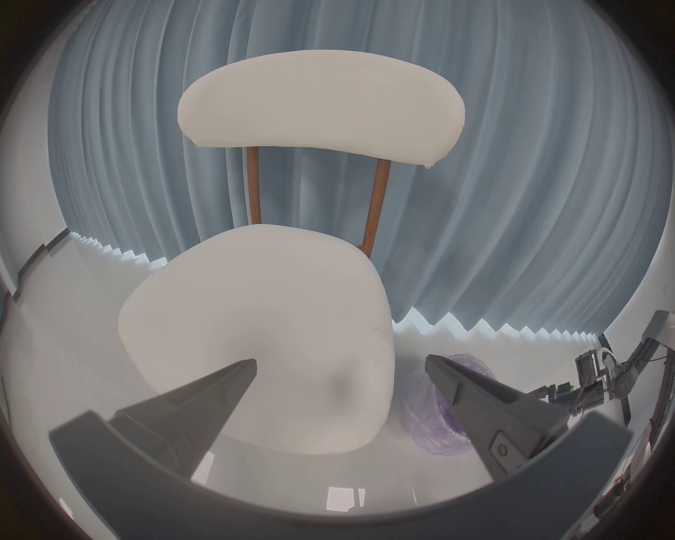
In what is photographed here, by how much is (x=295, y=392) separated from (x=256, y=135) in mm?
374

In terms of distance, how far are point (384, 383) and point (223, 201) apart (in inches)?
26.23

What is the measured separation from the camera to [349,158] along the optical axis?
0.450 metres

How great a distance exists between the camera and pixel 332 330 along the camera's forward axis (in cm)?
21.3

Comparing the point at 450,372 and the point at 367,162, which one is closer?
the point at 450,372

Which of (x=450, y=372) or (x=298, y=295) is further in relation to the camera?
(x=298, y=295)

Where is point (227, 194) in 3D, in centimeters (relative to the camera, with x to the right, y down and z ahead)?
(-36.4, -25.0, 51.6)

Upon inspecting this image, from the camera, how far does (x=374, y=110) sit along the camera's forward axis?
19.5 cm

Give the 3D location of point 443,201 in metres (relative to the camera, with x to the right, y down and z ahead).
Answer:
(0.282, -0.185, 0.425)

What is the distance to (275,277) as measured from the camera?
0.269m

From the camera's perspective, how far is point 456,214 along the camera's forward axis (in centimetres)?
42.3

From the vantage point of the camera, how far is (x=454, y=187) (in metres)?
0.388

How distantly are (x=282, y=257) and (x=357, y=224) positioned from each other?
1.107 ft

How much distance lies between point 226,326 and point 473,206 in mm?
668

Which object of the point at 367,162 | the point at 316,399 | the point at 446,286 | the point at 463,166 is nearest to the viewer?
the point at 316,399

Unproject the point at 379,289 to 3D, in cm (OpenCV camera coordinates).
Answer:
(6.6, 2.9, 28.3)

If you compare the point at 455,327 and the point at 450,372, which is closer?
the point at 450,372

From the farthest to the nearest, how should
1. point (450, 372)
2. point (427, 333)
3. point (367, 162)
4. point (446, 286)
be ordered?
1. point (427, 333)
2. point (446, 286)
3. point (367, 162)
4. point (450, 372)

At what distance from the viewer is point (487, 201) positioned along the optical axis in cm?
42.2

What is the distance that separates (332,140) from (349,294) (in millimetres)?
244

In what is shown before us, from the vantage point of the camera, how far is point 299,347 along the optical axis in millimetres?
190

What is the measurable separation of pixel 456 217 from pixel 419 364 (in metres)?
0.543

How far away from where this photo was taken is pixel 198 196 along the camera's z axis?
49.4 cm
